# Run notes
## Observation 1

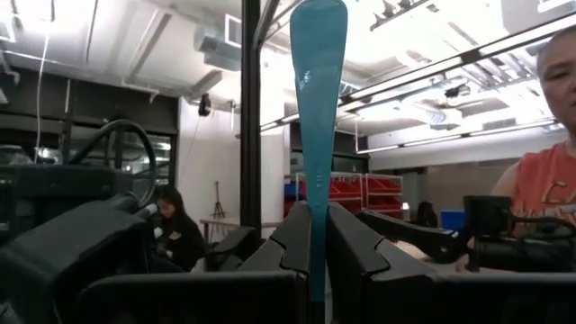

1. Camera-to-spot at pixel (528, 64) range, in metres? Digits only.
3.38
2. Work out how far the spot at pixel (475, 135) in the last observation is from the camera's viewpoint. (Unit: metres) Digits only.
4.65
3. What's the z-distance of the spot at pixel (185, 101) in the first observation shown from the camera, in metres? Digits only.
4.80
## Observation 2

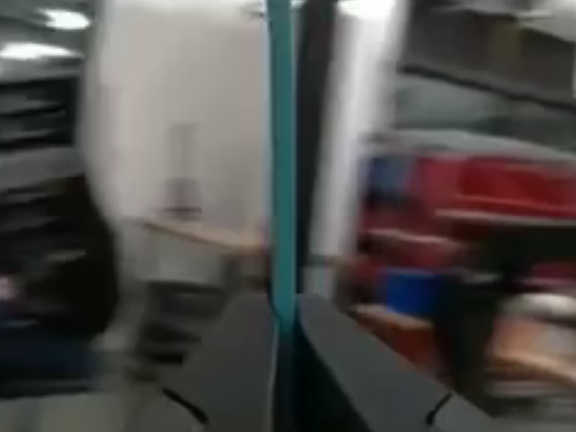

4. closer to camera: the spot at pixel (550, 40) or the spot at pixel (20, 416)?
spot at pixel (20, 416)
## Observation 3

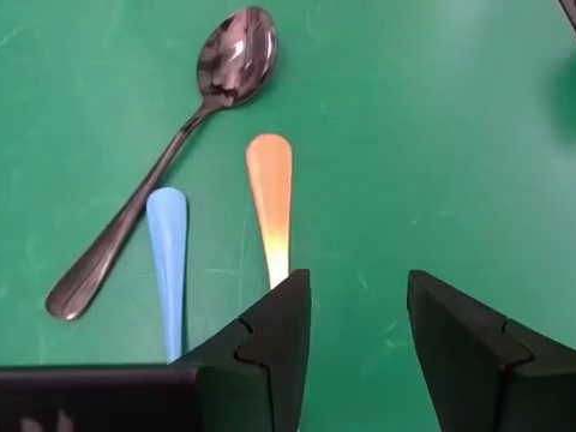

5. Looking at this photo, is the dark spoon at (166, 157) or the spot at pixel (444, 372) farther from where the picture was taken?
dark spoon at (166, 157)
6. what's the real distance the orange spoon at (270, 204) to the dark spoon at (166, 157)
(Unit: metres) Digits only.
0.05
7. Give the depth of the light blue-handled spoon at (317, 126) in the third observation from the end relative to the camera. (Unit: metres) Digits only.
0.09
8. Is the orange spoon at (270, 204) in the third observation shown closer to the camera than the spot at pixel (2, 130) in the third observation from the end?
yes
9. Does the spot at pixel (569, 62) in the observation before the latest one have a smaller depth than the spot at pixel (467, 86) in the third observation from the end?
no
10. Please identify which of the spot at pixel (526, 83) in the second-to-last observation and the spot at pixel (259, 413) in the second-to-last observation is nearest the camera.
spot at pixel (259, 413) in the second-to-last observation
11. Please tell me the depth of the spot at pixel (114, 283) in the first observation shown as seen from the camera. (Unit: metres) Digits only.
0.04
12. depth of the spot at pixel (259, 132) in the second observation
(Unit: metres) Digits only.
4.93
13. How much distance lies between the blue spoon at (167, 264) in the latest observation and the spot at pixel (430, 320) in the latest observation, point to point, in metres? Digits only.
0.12
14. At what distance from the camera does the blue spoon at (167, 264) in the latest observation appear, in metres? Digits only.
0.17
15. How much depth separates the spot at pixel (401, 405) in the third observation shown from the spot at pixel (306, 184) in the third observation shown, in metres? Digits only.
0.04
